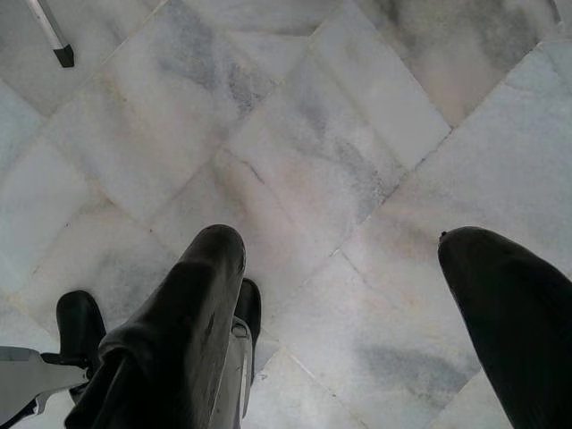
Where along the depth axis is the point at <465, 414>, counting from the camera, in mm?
648

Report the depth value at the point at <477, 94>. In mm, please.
678

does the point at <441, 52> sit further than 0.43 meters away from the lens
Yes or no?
Yes

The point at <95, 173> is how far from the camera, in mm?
658

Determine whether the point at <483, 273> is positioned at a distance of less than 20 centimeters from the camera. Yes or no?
Yes

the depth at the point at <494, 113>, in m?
0.678

